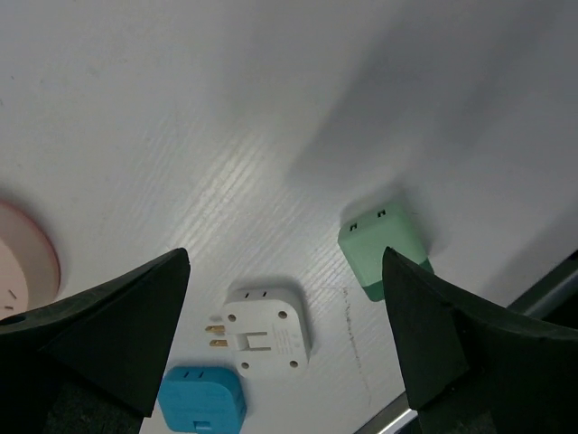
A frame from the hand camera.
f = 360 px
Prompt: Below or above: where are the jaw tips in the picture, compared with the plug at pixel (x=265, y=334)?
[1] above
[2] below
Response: 1

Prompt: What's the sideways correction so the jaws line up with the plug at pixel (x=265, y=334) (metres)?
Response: Left 0.015 metres

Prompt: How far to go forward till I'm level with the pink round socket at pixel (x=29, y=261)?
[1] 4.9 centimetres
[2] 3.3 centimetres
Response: 1

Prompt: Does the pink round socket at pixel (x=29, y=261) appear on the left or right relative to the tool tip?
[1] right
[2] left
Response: 2

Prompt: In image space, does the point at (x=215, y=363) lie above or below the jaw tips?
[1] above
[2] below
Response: 2

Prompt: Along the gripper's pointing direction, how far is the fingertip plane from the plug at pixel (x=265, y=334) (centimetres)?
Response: 1.1 centimetres

